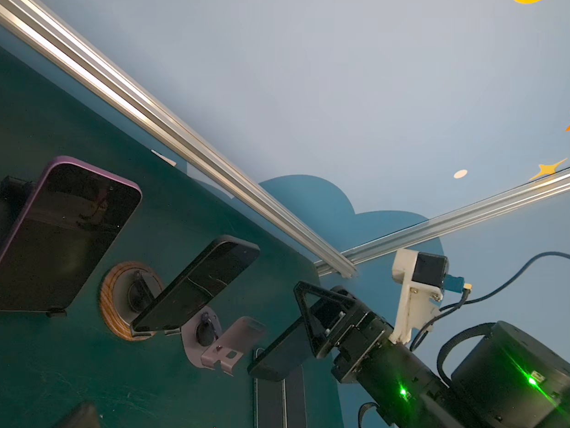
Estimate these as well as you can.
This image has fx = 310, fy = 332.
Question: What is the forward (approach-axis) distance from the jaw tips to the empty lilac stand near [225, 352]?
1. 16.3 cm 2. 11.2 cm 3. 23.8 cm 4. 34.8 cm
Answer: 3.

Question: Sideways, where's the empty lilac stand near [225, 352] compared to the fingertips?
1. 3.4 cm to the right 2. 3.4 cm to the left
Answer: 2.

Question: How far must I push the gripper forward so the fingertips line up with the purple phone near [57, 234]?
1. 15.3 cm 2. 7.4 cm
Answer: 1.

Question: In the left-right direction, how far is the purple phone near [57, 234] from the fingers?
1. 14.9 cm to the left 2. 14.9 cm to the right
Answer: 1.

